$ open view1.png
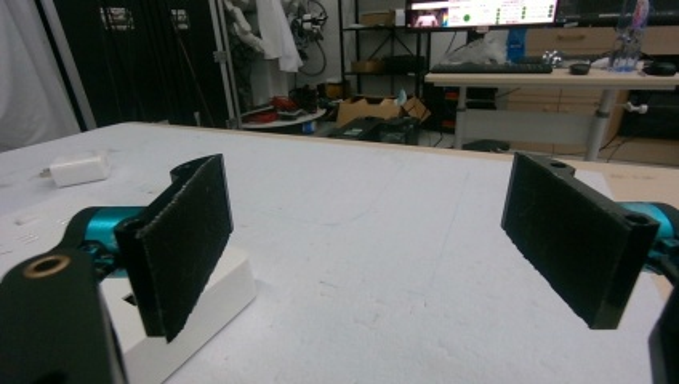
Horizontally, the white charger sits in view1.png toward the left.
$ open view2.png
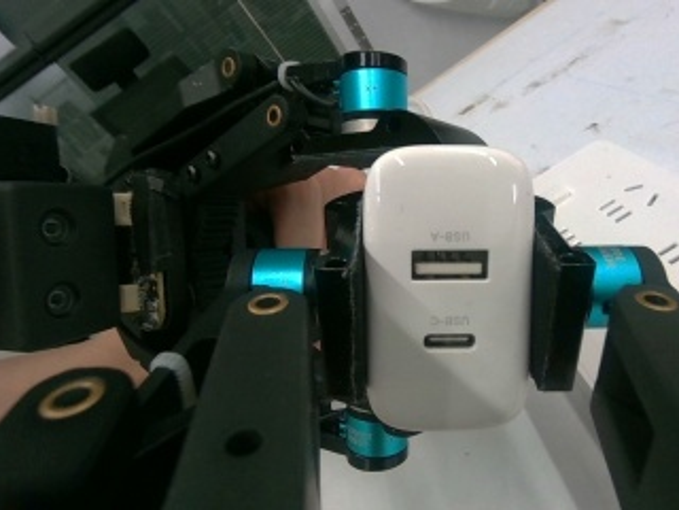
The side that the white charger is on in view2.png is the right.
